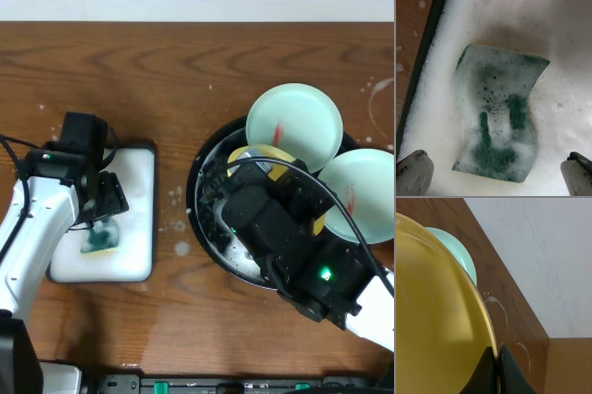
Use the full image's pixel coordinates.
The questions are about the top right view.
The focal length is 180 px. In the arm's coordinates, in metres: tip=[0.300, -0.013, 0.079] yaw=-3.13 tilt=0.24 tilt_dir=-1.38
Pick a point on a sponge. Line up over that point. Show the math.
Sponge: at (498, 128)
Going straight down, the gripper lands at: (499, 118)
Error right in the image ≈ 0.000 m
Error up in the image ≈ -0.010 m
Image right, in the arm's axes = (cos(yaw), sin(yaw)) = (cos(-3.13), sin(-3.13)) = (-1.000, -0.012)
Image up, in the arm's axes = (-sin(yaw), cos(yaw)) = (0.012, -1.000)
Move = error right × image right + error up × image up = 0.000 × (-1.000, -0.012) + (-0.010) × (0.012, -1.000) = (0.000, 0.010) m
Goal = tip + move = (0.300, -0.013) + (0.000, 0.010) = (0.300, -0.003) m
Length of the move = √(0.000² + 0.010²) = 0.010 m
Already lined up (within 0.02 m)? 0.010 < 0.02, so yes
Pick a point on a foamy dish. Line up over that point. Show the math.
Foamy dish: at (419, 76)
Going straight down, the gripper lands at: (499, 118)
Error right in the image ≈ -0.083 m
Error up in the image ≈ 0.035 m
Image right, in the arm's axes = (cos(yaw), sin(yaw)) = (cos(-3.13), sin(-3.13)) = (-1.000, -0.012)
Image up, in the arm's axes = (-sin(yaw), cos(yaw)) = (0.012, -1.000)
Move = error right × image right + error up × image up = -0.083 × (-1.000, -0.012) + 0.035 × (0.012, -1.000) = (0.083, -0.034) m
Goal = tip + move = (0.300, -0.013) + (0.083, -0.034) = (0.383, -0.047) m
Length of the move = √(0.083² + (-0.034)²) = 0.090 m
Already lined up (within 0.02 m)? 0.090 ≥ 0.02, so no
